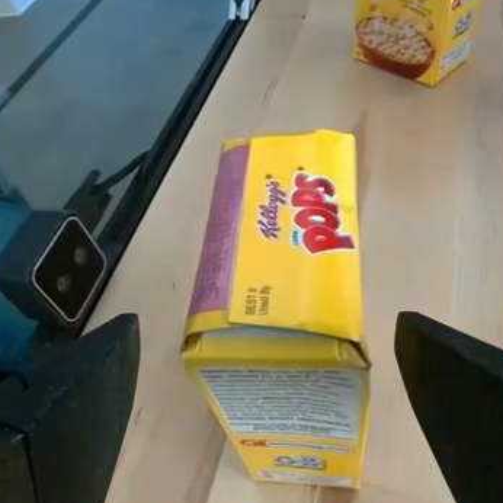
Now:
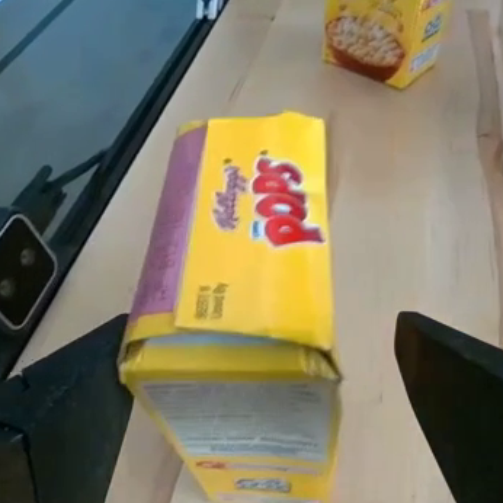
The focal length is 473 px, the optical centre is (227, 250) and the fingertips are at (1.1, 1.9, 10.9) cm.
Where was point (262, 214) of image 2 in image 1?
[300, 225]
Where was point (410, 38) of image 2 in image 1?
[440, 36]
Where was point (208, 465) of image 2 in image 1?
[250, 443]
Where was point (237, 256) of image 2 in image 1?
[279, 262]
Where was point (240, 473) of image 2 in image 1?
[279, 450]
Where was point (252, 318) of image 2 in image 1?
[293, 315]
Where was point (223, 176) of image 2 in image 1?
[265, 191]
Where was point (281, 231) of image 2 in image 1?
[317, 240]
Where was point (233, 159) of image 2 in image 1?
[273, 175]
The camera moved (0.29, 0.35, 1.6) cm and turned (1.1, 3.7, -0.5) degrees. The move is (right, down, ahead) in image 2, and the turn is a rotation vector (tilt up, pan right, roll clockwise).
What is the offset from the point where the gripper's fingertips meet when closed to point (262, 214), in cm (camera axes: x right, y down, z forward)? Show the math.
In image 1: (300, 225)
Lens distortion: small
Without the rotation = (300, 225) rotated by (-1.1, -3.7, 0.5) degrees = (269, 235)
Parallax in y = 235 - 214 = 21 px
Pixels from centre = 235 - 250 = -15 px
Depth = (focal length * move down - pixels from centre * move ahead) / parallax = (473 * 0.35 - (-15) * 1.6) / 21 = (165.55 - (-24)) / 21 = 189.55 / 21 = 9.0 cm
Right of the camera = (x - centre x) * depth / focal length = (262 - 227) * 9.0 / 473 = 0.7 cm
Down from the camera = (y - centre y) * depth / focal length = (214 - 250) * 9.0 / 473 = -0.7 cm
From the fingertips = (right, down, depth) - fingertips = (0.7, -0.7, 9.0) - (1.1, 1.9, 10.9) = (-0.4, -2.6, -1.9) cm
Between the fingers? no
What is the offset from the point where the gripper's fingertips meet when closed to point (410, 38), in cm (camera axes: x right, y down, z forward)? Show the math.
In image 1: (440, 36)
Lens distortion: small
Without the rotation = (440, 36) rotated by (-1.1, -3.7, 0.5) degrees = (404, 54)
Parallax in y = 54 - 38 = 16 px
Pixels from centre = 54 - 250 = -196 px
Depth = (focal length * move down - pixels from centre * move ahead) / parallax = (473 * 0.35 - (-196) * 1.6) / 16 = (165.55 - (-313.6)) / 16 = 479.15 / 16 = 29.9 cm
Right of the camera ≈ 11.7 cm
Down from the camera ≈ -13.6 cm
From the fingertips = (right, down, depth) - fingertips = (11.7, -13.6, 29.9) - (1.1, 1.9, 10.9) = (10.6, -15.5, 19.0) cm
Between the fingers? no
